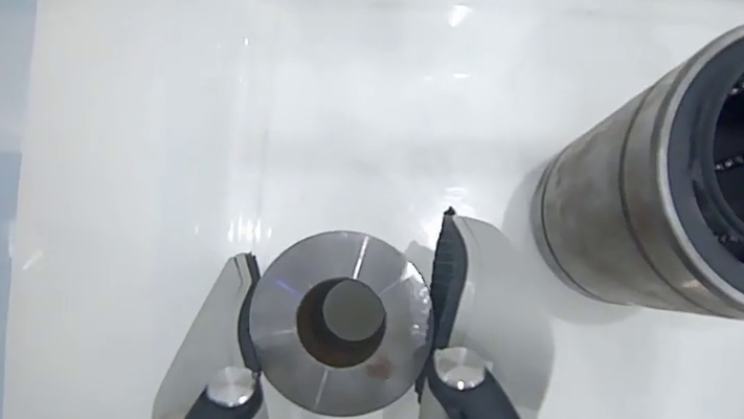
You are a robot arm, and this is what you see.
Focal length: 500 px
**Test: the shiny metal disc width greater than 2 centimetres? (Y/N)**
Y.

**Give me the depth of the shiny metal disc. Answer in a sentence.**
The shiny metal disc is at a depth of 9.9 centimetres.

